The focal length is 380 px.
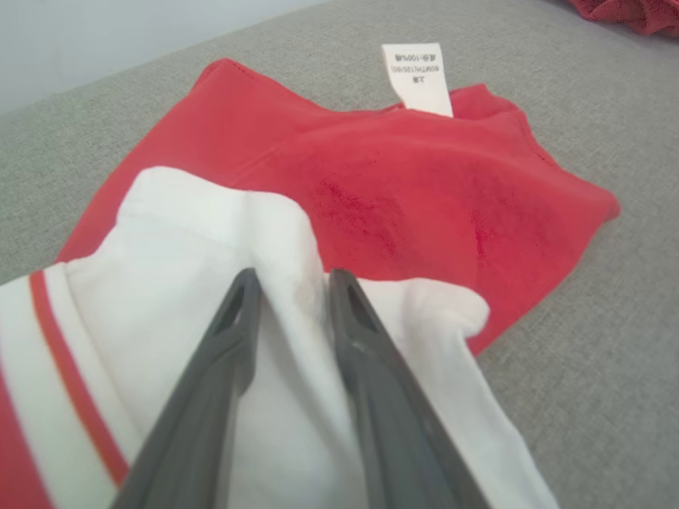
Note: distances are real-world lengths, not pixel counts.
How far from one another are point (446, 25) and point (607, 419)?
293 millimetres

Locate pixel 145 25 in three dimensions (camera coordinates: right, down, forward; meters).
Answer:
(-0.195, -0.234, 0.354)

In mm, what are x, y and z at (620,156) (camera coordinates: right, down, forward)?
(149, -52, 220)

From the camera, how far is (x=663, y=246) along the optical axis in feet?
0.623

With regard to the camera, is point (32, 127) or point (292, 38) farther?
point (292, 38)

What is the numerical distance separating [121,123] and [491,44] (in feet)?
0.875

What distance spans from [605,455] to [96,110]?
0.812 ft

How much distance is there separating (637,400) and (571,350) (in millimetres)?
26

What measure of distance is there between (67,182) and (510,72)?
0.901ft

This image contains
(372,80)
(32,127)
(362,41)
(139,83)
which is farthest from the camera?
(362,41)

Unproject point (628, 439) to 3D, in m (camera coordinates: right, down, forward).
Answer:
(0.093, 0.060, 0.128)

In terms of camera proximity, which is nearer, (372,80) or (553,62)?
(372,80)

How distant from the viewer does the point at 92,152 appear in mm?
150

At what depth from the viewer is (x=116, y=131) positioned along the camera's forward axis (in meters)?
0.161

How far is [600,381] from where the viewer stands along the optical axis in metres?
0.139

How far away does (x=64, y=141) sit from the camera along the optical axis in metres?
0.151

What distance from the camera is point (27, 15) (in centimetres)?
27.7

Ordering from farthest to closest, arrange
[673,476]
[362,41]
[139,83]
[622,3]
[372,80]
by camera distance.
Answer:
[622,3], [362,41], [372,80], [139,83], [673,476]

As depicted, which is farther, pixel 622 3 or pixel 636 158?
pixel 622 3

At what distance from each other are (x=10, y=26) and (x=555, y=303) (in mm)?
431

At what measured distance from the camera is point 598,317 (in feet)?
0.512

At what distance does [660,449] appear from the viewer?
0.129 m

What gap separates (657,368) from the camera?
150 millimetres
